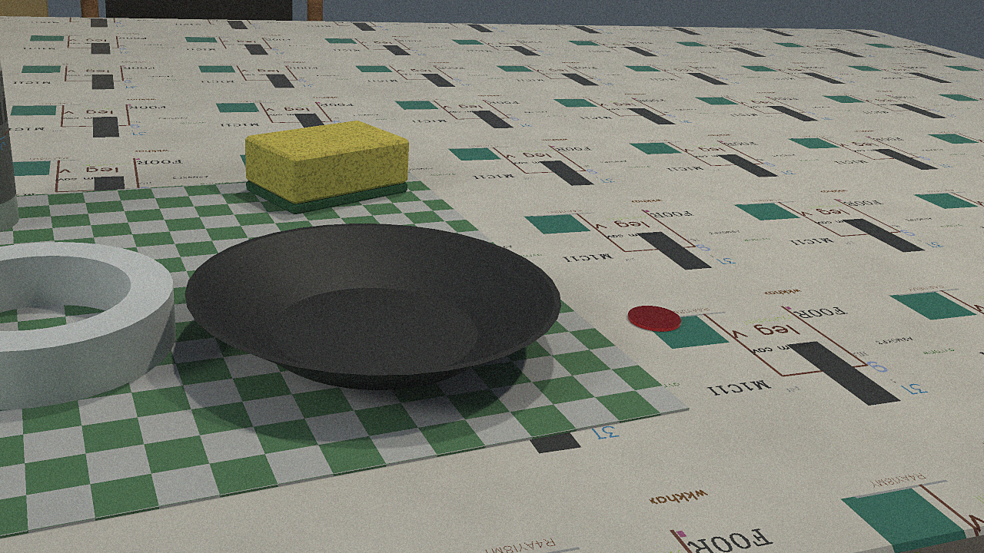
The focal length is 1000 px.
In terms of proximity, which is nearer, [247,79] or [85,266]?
[85,266]

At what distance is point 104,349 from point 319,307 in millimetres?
106

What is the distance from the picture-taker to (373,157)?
0.611 m

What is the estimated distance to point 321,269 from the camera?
0.487 meters

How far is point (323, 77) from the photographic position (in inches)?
36.98

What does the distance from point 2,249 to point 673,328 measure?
30.8cm

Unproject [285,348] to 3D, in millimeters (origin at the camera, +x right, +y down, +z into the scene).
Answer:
(-87, 30, 422)

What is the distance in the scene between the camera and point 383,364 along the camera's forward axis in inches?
16.34

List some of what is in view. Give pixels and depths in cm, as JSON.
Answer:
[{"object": "sponge", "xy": [326, 165], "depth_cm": 58.9}]

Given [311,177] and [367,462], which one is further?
[311,177]

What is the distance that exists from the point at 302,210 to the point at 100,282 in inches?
6.28

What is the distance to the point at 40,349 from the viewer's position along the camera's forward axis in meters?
0.365

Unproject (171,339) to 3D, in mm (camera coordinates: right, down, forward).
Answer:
(-135, 26, 421)

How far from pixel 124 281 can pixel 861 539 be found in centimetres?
31.3

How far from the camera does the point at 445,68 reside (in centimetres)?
102.1

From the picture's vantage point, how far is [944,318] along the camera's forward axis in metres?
0.515

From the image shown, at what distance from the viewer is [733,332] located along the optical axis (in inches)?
18.90
